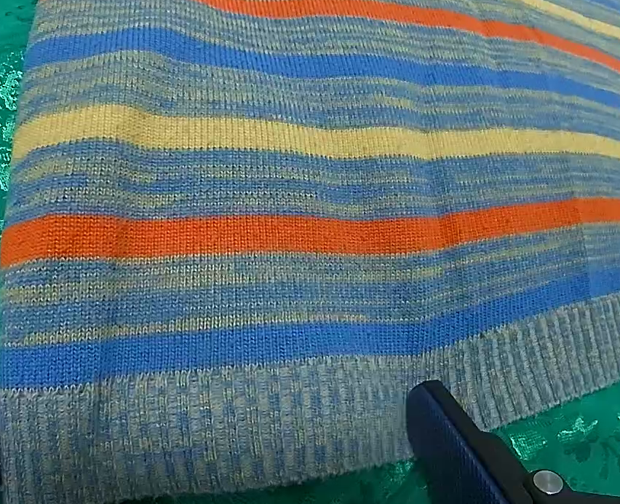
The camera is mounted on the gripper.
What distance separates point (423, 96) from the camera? 0.123 metres
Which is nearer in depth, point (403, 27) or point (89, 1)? Point (89, 1)
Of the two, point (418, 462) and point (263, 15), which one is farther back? Point (263, 15)
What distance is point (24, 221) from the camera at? 0.079 metres
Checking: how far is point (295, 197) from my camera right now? 0.103 metres
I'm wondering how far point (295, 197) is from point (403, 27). 0.074 metres
